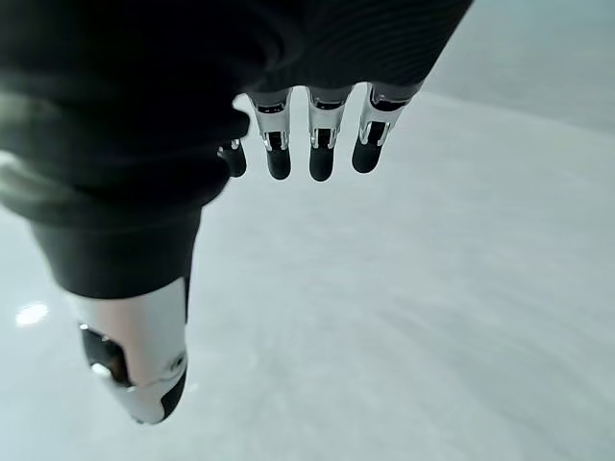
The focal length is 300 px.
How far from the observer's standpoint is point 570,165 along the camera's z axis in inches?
15.65

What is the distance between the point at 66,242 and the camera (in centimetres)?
6.5

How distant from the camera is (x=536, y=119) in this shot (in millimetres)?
383

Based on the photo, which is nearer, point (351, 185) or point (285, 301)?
point (285, 301)

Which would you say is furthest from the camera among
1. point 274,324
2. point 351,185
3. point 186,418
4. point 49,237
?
point 351,185

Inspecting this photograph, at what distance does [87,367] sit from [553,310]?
0.413 metres

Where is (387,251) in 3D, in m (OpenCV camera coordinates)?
(0.097, 0.006, 0.310)

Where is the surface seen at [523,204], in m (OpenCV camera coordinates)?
(0.270, -0.048, 0.357)

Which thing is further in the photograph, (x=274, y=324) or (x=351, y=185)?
(x=351, y=185)

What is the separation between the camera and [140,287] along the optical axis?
0.255ft

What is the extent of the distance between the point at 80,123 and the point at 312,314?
9.46 inches

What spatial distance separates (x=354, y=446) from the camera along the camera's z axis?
8.76 inches

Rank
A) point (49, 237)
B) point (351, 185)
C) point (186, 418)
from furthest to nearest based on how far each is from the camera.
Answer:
point (351, 185)
point (186, 418)
point (49, 237)

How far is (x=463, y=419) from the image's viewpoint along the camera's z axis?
0.775 feet

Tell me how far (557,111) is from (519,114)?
0.132ft

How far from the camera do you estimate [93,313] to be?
0.258 feet

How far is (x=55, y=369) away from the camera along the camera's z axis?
9.33 inches

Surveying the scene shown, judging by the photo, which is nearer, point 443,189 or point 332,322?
point 332,322

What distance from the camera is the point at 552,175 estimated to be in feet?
1.266

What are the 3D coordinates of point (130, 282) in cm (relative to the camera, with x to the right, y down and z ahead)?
(-4.0, 0.9, 7.5)

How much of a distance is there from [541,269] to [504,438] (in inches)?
6.84

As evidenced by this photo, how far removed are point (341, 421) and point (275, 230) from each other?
18.0 centimetres

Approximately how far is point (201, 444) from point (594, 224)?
46.5 centimetres
